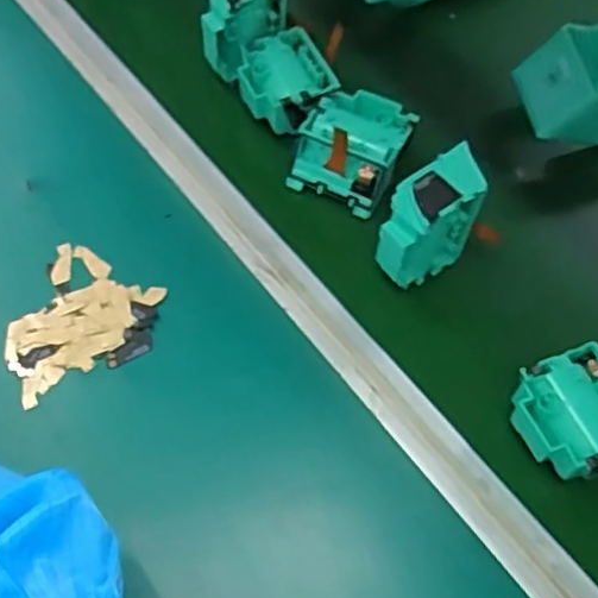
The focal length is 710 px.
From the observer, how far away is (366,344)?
0.509 metres

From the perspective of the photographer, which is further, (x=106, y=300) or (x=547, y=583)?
(x=106, y=300)

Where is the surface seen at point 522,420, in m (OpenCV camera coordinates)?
(0.138, 0.080, 0.457)

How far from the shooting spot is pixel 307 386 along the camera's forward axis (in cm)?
48.5

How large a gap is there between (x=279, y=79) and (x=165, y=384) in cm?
27.2

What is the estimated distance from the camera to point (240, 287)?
1.723 ft

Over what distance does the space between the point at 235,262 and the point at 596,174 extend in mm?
293

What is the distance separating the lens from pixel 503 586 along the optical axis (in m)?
0.419

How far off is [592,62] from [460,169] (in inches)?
8.04

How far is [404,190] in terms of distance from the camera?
0.502 m

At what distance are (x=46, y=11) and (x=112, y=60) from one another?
100 millimetres

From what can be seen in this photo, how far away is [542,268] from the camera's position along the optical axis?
0.569 metres

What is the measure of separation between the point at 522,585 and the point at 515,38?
50.0 cm

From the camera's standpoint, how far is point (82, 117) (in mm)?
617

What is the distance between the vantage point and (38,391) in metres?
0.473

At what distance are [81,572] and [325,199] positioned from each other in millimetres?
362

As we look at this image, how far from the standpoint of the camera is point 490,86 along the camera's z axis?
689 millimetres

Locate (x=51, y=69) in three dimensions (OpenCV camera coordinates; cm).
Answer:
(-21.8, -19.1, 64.7)

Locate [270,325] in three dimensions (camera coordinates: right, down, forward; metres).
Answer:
(-0.022, 0.022, 0.506)
